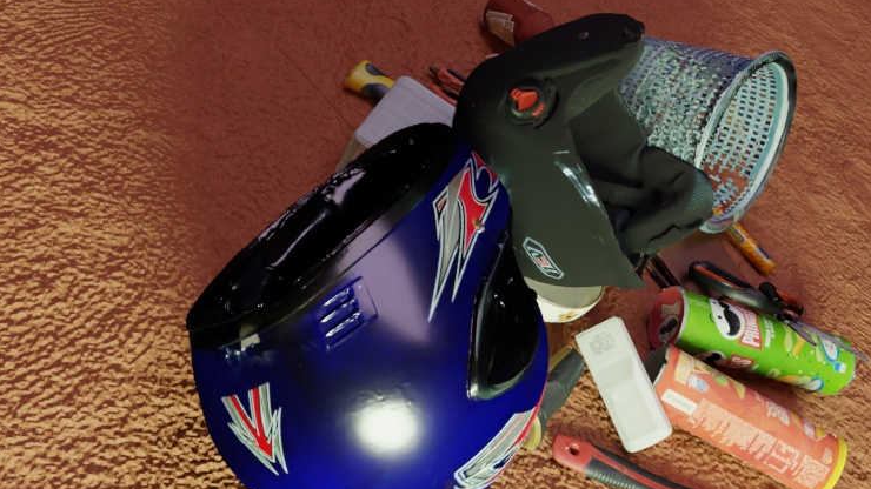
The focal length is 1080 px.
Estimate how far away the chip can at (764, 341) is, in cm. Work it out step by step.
Edge pixels: (651, 313), (855, 373)
Actual size parallel to the image plane ~ 23.4 cm
Size in pixels = sqrt((855 - 651)**2 + (373 - 313)**2) = 213 px
Distance = focal length * actual size / size in pixels = 1080 * 23.4 / 213 = 118.6 cm
